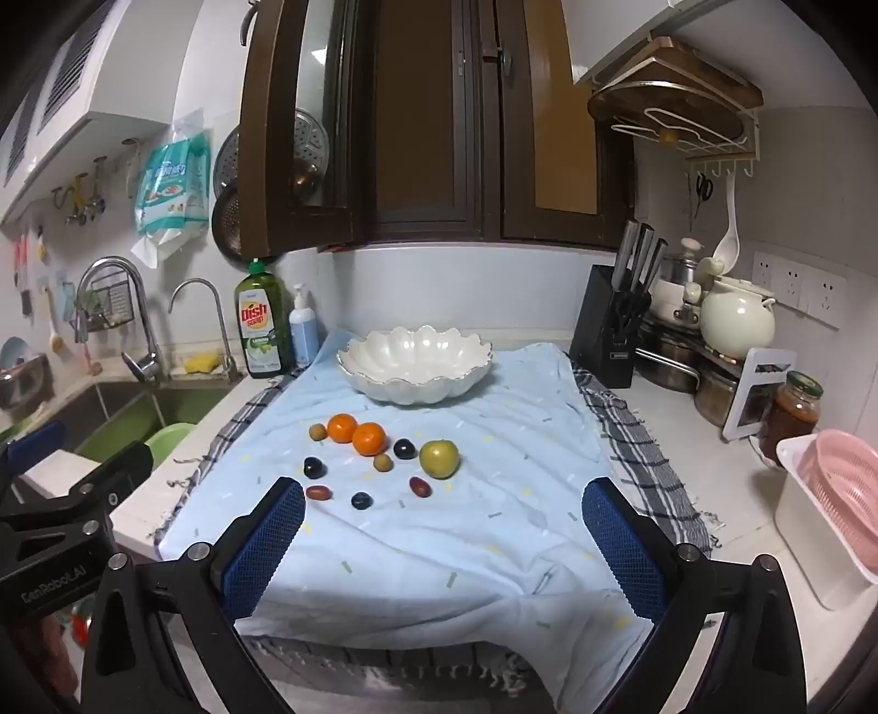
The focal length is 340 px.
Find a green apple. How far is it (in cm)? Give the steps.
Location: (440, 457)
Edges: (438, 440), (441, 479)
Size in the image = sqrt((441 - 438)^2 + (479 - 440)^2) = 39 px
Physical size ≈ 4.6 cm
Depth = focal length * physical size / size in the image = 340 * 4.6 / 39 = 40.1 cm
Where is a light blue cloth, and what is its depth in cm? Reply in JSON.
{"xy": [495, 558], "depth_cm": 28.1}
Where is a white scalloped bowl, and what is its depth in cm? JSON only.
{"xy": [404, 368], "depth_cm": 68.9}
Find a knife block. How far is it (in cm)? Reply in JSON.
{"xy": [598, 348], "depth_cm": 60.4}
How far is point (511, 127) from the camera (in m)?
0.620
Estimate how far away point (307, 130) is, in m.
0.539
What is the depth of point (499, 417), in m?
0.526
